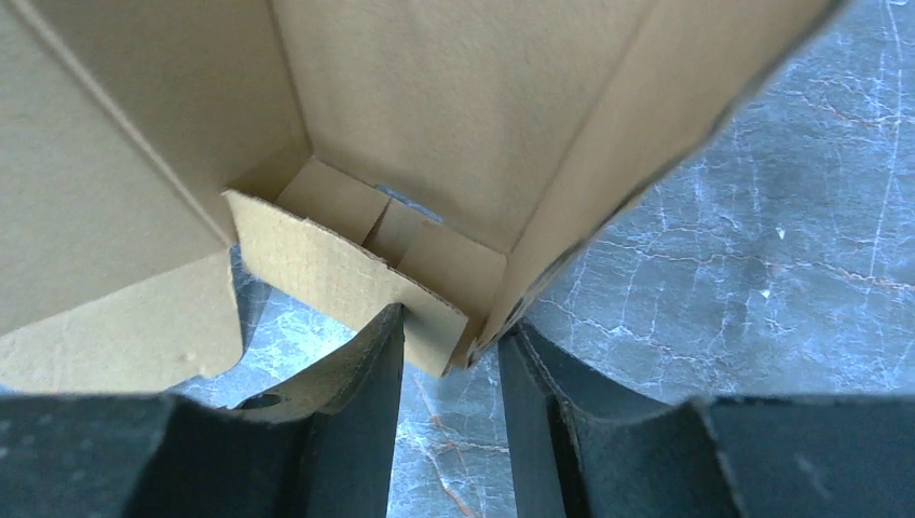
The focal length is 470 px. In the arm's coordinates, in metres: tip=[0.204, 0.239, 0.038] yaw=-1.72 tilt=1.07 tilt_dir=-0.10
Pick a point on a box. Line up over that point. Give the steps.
Box: at (217, 124)
Going straight down, the gripper lands at: (450, 313)
Offset right in the picture ~ -0.070 m
Offset up in the picture ~ 0.057 m
Picture right, in the arm's axes = (cos(yaw), sin(yaw)) = (cos(-1.72), sin(-1.72)) = (-0.149, -0.989)
Picture up, in the arm's axes = (-sin(yaw), cos(yaw)) = (0.989, -0.149)
Move = offset right * picture right + offset up * picture up = -0.070 * (-0.149, -0.989) + 0.057 * (0.989, -0.149) = (0.067, 0.061) m
New position = tip + move = (0.204, 0.239) + (0.067, 0.061) = (0.271, 0.300) m
Distance to move = sqrt(0.067**2 + 0.061**2) = 0.091 m
Lined up already (within 0.02 m)? 0.091 >= 0.02, so no
